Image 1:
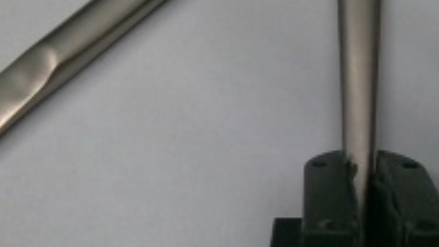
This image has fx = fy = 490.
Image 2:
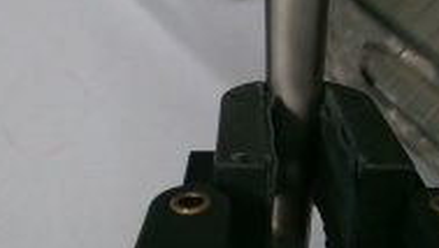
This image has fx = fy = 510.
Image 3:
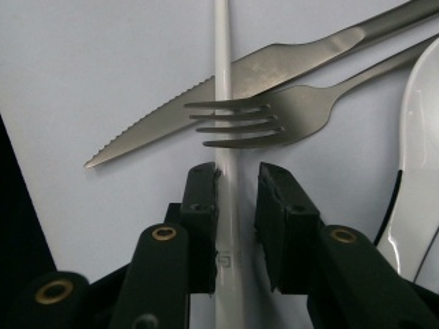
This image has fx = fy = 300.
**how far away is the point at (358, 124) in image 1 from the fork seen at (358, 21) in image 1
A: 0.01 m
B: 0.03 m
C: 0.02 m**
B

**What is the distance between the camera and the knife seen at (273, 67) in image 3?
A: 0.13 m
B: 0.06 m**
A

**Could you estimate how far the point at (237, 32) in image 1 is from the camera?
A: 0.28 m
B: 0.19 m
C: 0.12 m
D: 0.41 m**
C

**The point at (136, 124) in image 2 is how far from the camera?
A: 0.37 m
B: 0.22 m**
B

